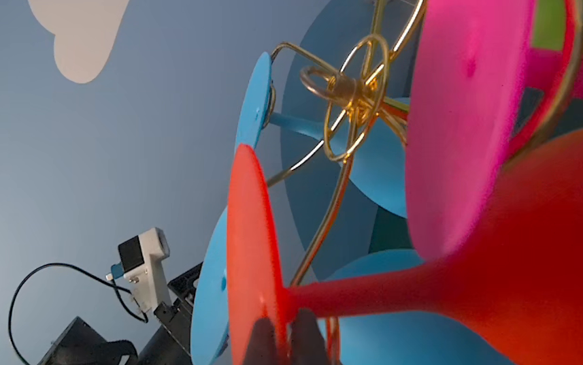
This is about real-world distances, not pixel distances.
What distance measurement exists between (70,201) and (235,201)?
2.249ft

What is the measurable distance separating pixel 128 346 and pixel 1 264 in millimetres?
371

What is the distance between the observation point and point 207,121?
0.78 meters

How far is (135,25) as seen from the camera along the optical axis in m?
0.73

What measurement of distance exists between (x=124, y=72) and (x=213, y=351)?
608mm

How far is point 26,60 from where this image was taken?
2.256 ft

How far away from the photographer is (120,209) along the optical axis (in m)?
0.76

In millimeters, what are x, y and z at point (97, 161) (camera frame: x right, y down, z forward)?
(-314, -38, 739)

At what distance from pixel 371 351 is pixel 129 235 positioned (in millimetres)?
596

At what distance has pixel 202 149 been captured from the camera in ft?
2.58

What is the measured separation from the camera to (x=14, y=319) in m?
0.73

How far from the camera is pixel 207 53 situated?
0.77m

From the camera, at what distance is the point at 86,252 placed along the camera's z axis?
2.468 feet

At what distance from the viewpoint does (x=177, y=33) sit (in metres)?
0.75

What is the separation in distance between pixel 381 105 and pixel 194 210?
63.1 cm

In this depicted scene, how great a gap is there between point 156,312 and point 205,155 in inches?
13.82

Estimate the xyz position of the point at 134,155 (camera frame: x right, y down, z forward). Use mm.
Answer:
(-259, -47, 755)

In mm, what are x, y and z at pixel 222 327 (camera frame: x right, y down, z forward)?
(-32, 59, 228)
